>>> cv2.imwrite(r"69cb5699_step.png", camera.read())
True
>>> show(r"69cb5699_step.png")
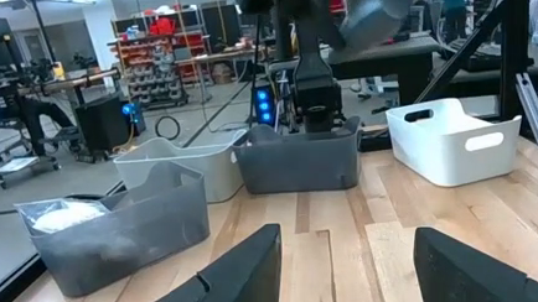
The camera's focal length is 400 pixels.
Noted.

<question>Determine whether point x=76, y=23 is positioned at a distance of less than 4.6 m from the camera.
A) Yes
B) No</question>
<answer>A)</answer>
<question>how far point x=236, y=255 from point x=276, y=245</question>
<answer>0.013 m</answer>
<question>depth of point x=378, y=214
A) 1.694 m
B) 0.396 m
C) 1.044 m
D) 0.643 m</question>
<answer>B)</answer>
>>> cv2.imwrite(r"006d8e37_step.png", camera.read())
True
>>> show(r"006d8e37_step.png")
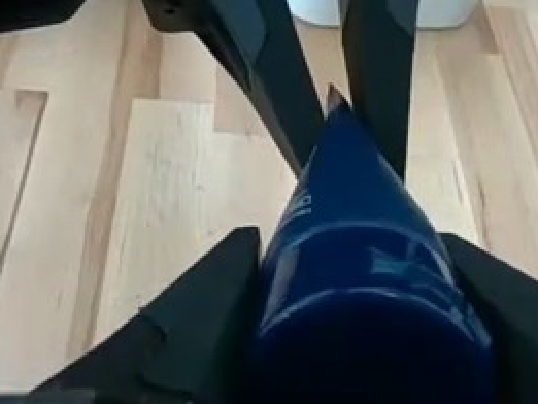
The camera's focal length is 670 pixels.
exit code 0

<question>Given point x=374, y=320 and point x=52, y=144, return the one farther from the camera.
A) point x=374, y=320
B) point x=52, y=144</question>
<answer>B)</answer>
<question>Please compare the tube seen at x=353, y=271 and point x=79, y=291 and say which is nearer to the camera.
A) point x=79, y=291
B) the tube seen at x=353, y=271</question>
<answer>B)</answer>
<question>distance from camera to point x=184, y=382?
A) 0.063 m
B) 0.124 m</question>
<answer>A)</answer>
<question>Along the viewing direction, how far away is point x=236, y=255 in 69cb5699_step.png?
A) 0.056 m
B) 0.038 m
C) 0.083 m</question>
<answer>C)</answer>
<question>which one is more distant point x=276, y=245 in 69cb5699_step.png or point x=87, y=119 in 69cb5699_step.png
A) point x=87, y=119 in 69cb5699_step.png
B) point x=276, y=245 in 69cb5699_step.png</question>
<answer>A)</answer>
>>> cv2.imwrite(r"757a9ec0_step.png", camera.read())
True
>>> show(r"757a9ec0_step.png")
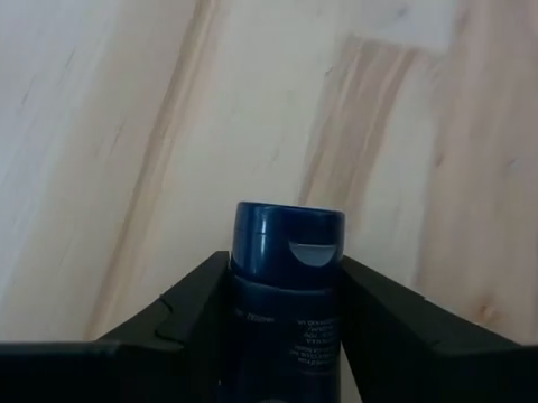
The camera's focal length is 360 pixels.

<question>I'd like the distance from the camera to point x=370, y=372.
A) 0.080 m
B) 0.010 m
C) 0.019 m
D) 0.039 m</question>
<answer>A)</answer>
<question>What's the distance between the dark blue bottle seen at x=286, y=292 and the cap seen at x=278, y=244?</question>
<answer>0.011 m</answer>
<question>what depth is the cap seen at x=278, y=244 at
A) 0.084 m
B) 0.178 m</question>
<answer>A)</answer>
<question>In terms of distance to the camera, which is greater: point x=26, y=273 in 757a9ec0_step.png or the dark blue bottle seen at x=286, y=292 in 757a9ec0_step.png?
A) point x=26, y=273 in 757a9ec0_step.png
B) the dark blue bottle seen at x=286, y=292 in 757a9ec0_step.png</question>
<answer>A)</answer>
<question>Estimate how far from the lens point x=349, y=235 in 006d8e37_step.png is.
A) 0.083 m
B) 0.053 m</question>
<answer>A)</answer>
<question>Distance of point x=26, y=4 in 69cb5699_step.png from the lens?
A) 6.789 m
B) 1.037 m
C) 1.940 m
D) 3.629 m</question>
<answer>D)</answer>
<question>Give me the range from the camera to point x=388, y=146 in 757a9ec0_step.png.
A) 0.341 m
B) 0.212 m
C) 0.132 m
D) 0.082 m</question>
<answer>C)</answer>
